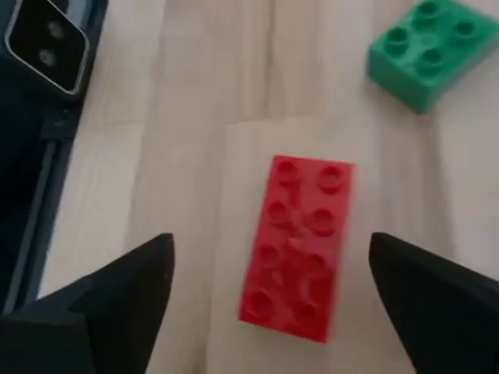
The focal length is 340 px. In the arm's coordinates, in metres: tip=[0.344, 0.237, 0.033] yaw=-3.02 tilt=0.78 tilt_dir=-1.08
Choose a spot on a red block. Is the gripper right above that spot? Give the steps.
Red block: at (300, 247)
Spot straight below the gripper: (276, 250)
Offset right in the image: about 0.009 m
Offset up in the image: about 0.000 m
Image right, in the arm's axes = (cos(yaw), sin(yaw)) = (cos(-3.02), sin(-3.02)) = (-0.993, -0.121)
Image up, in the arm's axes = (-sin(yaw), cos(yaw)) = (0.121, -0.993)
Move = offset right * image right + offset up * image up = 0.009 * (-0.993, -0.121) + 0.000 * (0.121, -0.993) = (-0.009, -0.001) m
Target = tip + move = (0.344, 0.237) + (-0.009, -0.001) = (0.335, 0.236) m
Distance to move = sqrt((-0.009)^2 + (-0.001)^2) = 0.009 m
Lined up (within 0.02 m)? 0.009 < 0.02, so yes
